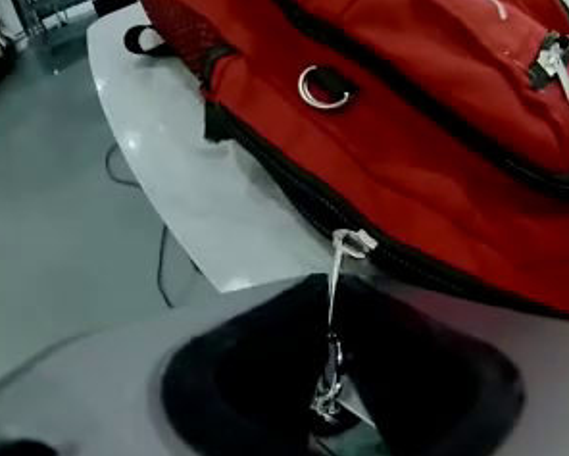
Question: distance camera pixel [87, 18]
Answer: 1696 millimeters

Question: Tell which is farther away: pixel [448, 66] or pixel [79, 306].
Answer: Pixel [79, 306]

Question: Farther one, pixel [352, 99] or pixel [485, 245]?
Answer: Pixel [352, 99]

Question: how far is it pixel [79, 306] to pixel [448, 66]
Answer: 1103 millimeters

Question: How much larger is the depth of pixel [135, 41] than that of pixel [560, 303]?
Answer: 94 millimeters

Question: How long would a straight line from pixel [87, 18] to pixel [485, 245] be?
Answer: 2783 millimeters

